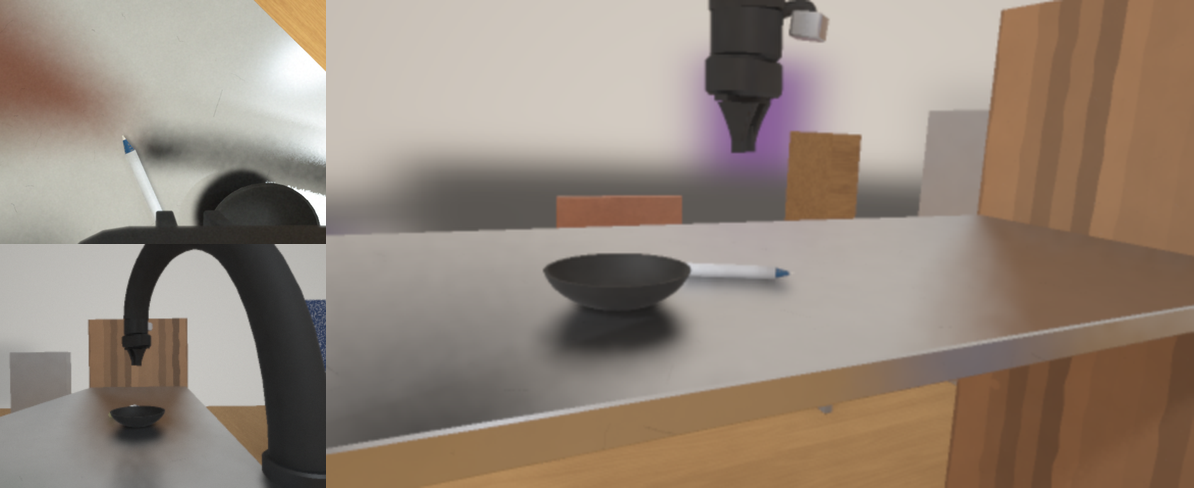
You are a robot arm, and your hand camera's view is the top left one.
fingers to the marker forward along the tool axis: 12 centimeters
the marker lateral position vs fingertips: Left 3 centimeters
